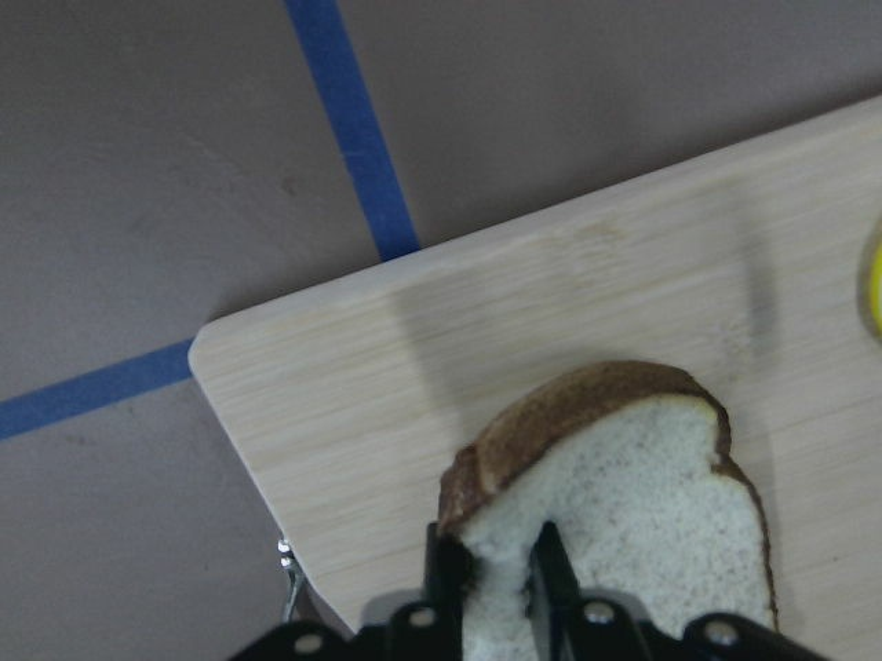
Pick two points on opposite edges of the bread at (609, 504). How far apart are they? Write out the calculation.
True span: about 7.9 cm
Edge pixels: (438, 528), (751, 486)
Apparent span = sqrt((751 - 438)^2 + (528 - 486)^2) = 316 px
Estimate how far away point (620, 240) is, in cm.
14.4
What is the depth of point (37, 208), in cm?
14.2
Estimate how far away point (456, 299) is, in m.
0.146
